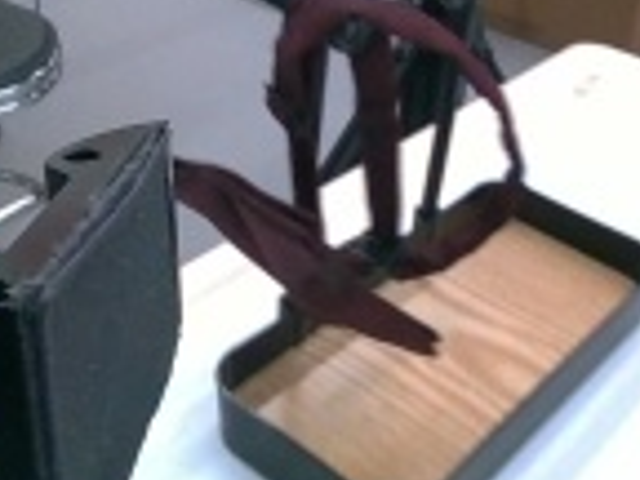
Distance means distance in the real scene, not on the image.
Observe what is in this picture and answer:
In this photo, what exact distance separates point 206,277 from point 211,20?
181.5 centimetres

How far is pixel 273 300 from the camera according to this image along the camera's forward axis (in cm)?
47.1

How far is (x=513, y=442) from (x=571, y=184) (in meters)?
0.212

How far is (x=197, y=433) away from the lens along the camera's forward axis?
0.383 meters

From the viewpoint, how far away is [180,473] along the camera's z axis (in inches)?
14.47

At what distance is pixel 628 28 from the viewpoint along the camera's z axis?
6.697 ft

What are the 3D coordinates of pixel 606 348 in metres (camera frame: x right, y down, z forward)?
(0.123, 0.046, 0.413)

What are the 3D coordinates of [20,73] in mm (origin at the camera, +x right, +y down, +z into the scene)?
(-333, -187, 1082)

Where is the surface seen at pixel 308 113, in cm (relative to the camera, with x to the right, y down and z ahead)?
(-0.3, -3.7, 27.8)

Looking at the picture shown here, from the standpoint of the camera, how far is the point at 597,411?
39.8 centimetres

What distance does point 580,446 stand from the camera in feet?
1.260

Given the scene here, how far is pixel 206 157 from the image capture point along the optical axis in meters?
1.739

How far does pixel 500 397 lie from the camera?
1.276ft

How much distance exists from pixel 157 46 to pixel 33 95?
101.5 cm

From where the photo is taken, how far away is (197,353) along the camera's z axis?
433 millimetres
